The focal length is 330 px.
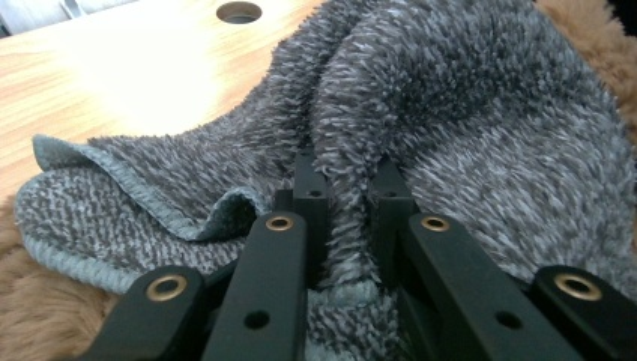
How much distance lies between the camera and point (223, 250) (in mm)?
118

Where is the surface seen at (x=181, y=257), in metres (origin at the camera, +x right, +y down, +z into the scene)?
(-0.048, 0.027, 0.115)

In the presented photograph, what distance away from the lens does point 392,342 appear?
0.272ft

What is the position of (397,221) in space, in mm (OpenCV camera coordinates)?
(21, 11, 87)

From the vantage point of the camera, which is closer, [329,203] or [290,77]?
[329,203]

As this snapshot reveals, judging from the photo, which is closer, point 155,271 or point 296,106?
point 155,271

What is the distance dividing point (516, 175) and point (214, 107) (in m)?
0.226

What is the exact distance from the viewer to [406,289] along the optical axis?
0.083 meters

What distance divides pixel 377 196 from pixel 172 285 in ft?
0.174

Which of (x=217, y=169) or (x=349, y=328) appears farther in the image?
(x=217, y=169)

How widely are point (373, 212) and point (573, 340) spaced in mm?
49

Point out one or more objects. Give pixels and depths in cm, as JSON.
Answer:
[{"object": "grey fleece", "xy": [451, 119], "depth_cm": 13.7}]

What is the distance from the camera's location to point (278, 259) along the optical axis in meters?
0.066

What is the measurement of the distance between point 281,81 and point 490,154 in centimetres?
8.8

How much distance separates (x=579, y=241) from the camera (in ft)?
0.326

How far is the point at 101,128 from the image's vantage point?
0.805ft

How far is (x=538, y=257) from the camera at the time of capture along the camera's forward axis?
9.5 cm

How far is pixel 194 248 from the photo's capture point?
0.119 m
